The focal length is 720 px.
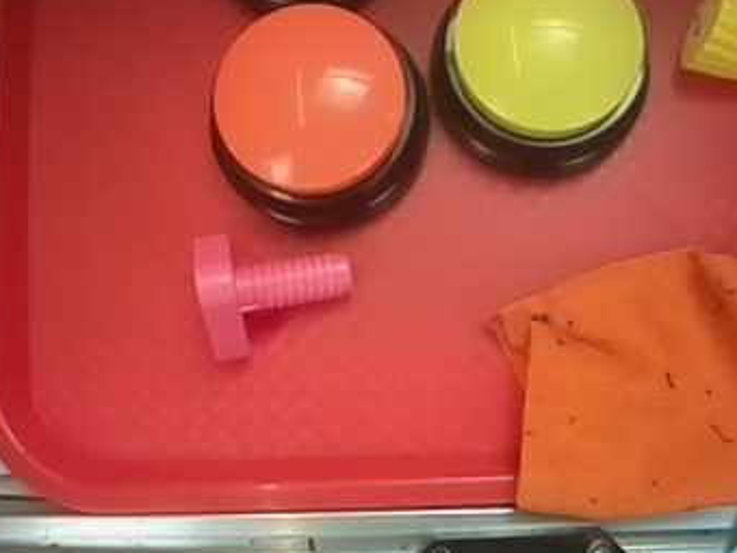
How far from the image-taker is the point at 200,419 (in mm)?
297

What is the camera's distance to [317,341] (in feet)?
0.97

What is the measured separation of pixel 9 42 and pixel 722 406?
336 mm

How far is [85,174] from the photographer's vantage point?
32.0cm

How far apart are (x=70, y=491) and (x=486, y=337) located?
176 mm

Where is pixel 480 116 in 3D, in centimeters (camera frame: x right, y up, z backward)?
(4.3, 6.3, -28.4)

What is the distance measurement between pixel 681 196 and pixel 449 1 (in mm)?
130

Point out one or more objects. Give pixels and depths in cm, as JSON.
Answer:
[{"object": "pink block", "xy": [261, 287], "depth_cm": 28.3}]

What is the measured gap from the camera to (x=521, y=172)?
29.3cm

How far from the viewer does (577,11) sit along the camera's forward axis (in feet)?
0.90

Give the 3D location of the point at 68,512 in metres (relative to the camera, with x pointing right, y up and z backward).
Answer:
(-0.124, -0.096, -0.297)

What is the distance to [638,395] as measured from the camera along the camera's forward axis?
0.877ft

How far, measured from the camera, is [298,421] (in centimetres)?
29.2

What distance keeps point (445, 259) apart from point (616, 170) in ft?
0.27

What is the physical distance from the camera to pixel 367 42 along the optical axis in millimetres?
282
